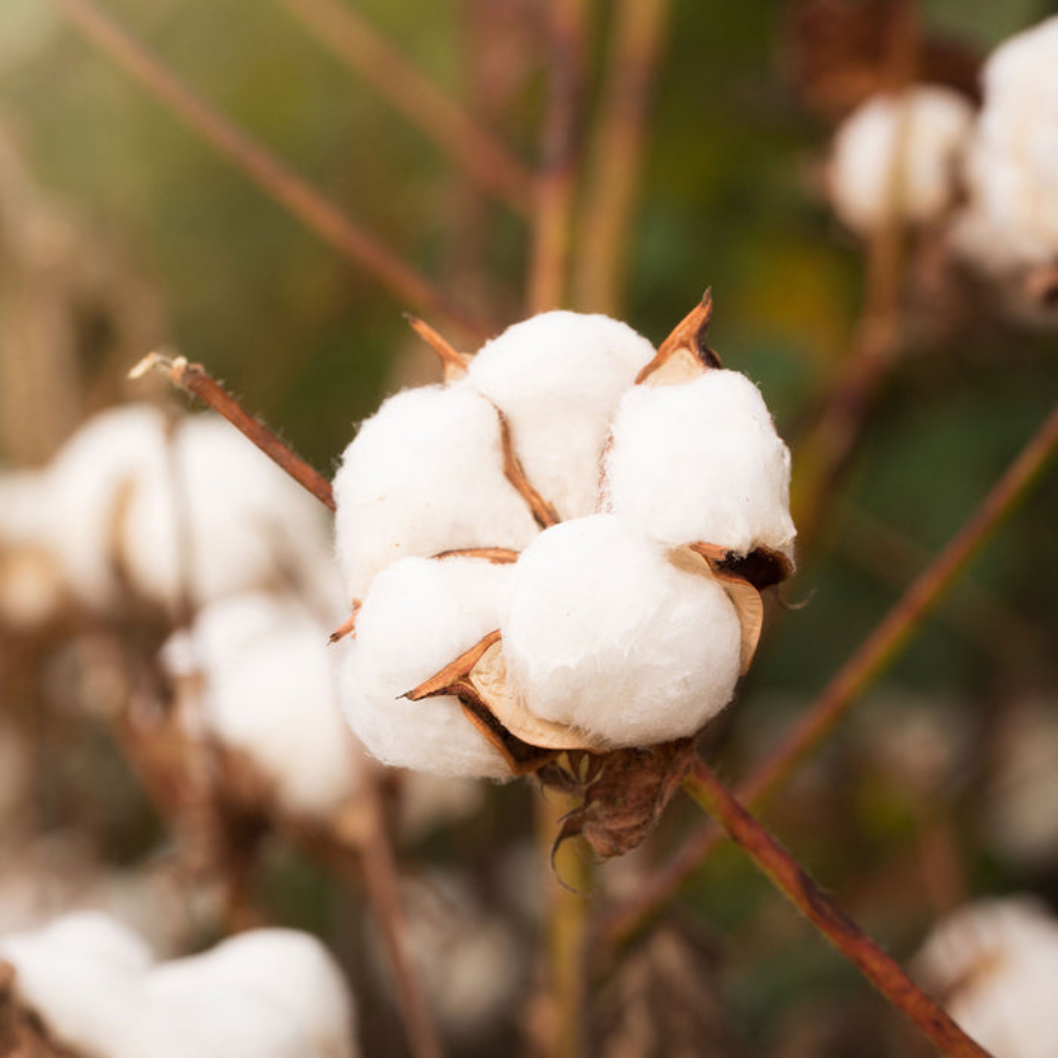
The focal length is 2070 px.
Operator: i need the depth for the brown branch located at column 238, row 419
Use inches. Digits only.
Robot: 12.1
